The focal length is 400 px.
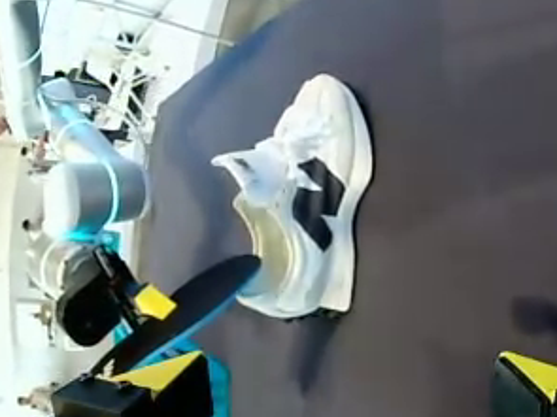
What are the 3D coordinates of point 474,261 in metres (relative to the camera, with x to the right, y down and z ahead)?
(0.173, 0.048, 0.323)

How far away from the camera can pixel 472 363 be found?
30.7 cm

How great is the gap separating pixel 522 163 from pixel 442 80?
0.425ft

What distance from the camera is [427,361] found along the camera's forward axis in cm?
34.8

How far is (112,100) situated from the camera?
13.426 ft

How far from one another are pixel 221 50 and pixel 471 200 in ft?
9.622

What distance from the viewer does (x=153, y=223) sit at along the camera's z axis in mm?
1111

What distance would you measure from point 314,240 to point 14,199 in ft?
22.516

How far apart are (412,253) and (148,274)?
90.8 centimetres

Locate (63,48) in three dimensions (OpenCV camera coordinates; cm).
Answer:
(-268.6, -187.7, 405.3)

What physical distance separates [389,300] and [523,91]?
0.818 feet

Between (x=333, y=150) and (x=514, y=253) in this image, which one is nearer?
(x=514, y=253)

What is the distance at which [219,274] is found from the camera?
41.2 centimetres

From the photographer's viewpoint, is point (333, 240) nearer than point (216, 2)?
Yes

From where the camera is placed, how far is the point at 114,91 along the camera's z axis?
4156 millimetres

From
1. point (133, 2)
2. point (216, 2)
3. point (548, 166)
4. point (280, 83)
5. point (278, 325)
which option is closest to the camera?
point (548, 166)

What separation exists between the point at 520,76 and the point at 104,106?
4403 mm

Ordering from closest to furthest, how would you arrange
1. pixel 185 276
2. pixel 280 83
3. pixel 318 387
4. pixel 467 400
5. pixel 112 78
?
pixel 467 400, pixel 318 387, pixel 280 83, pixel 185 276, pixel 112 78

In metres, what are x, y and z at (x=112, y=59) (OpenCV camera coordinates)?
(-2.160, -1.830, 4.492)

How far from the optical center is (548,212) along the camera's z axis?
0.269 metres

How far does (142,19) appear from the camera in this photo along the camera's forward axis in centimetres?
451.6

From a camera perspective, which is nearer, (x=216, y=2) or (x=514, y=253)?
(x=514, y=253)

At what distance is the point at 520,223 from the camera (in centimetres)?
29.0
